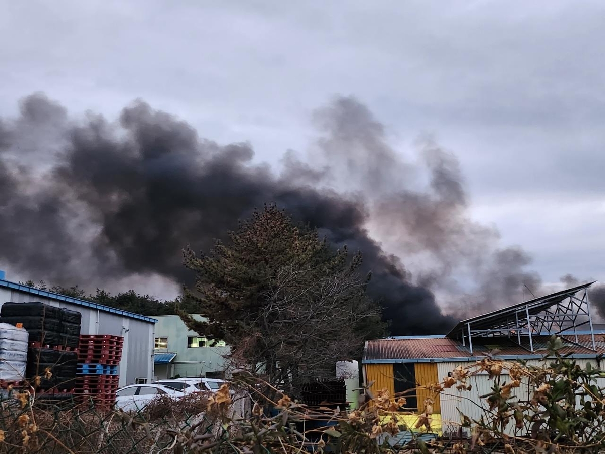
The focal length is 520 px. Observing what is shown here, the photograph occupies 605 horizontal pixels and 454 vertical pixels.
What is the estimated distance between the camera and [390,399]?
2.00m

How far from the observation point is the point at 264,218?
3130 centimetres

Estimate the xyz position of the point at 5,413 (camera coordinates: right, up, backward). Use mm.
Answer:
(-2324, -1461, -4055)

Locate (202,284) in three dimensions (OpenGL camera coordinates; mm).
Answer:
(-5341, -3097, -27812)

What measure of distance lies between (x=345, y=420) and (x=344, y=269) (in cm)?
3115

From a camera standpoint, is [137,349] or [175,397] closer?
[175,397]

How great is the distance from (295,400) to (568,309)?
2644cm

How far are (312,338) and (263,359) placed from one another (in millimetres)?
2238

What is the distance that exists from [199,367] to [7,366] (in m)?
36.3

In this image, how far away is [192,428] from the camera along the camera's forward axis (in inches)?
84.4

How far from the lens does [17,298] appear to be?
17906 millimetres

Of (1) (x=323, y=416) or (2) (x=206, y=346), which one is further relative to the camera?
(2) (x=206, y=346)

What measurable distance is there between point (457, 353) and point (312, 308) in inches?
308

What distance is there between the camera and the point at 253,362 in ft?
64.3

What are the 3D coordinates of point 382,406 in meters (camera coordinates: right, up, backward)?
(0.31, -0.68, -1.98)

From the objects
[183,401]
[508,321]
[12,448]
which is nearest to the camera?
[12,448]

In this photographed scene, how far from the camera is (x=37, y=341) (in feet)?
38.2

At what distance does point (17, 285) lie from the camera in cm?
1778

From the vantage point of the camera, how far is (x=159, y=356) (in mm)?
45188

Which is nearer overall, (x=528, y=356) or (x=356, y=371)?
(x=528, y=356)

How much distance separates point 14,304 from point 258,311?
14665mm

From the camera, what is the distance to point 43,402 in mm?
3461

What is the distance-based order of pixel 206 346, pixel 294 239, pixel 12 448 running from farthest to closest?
pixel 206 346
pixel 294 239
pixel 12 448
